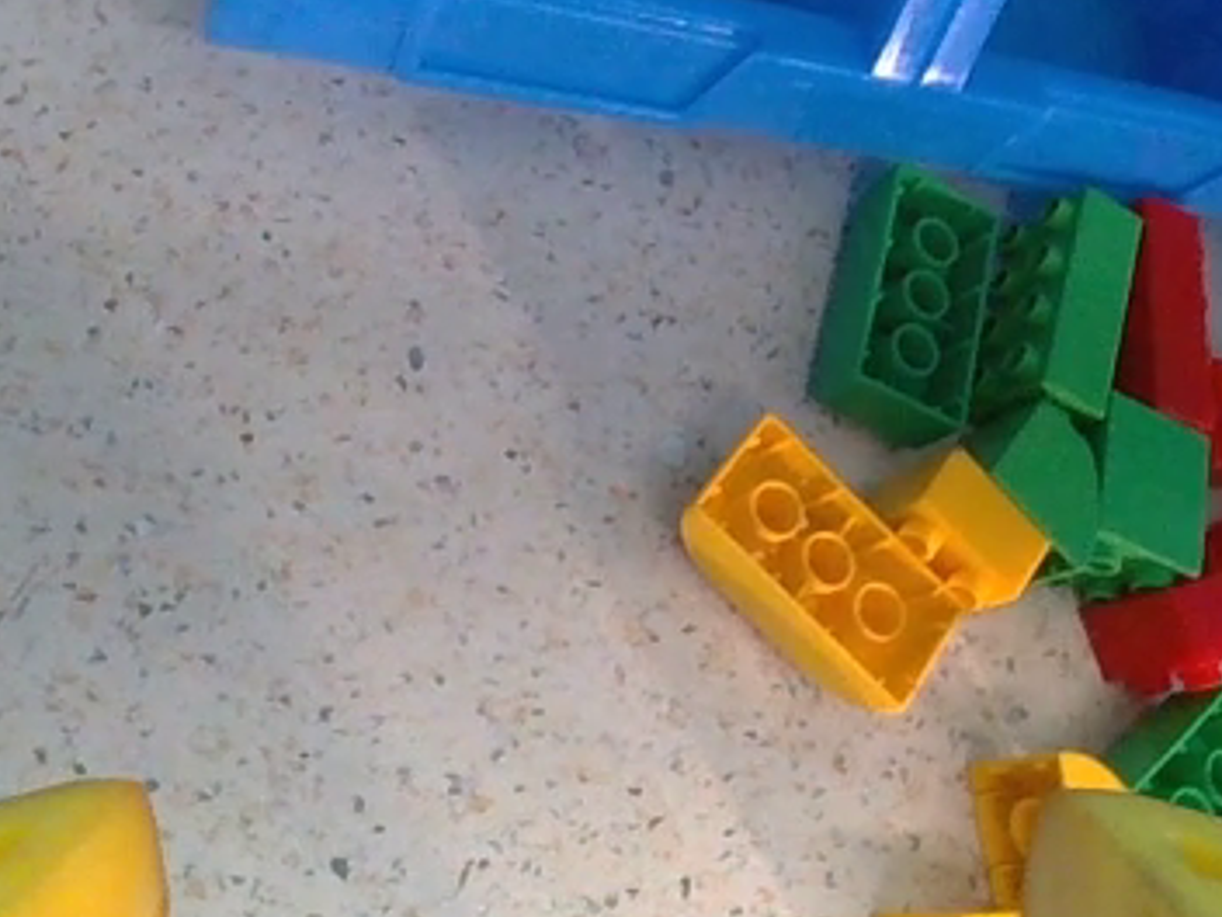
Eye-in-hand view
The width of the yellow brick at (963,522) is 2.4 centimeters.
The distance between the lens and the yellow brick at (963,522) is 30.0 centimeters.
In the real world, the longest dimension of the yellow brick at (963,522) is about 3.6 centimeters.
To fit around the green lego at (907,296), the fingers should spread 3.8 centimeters.
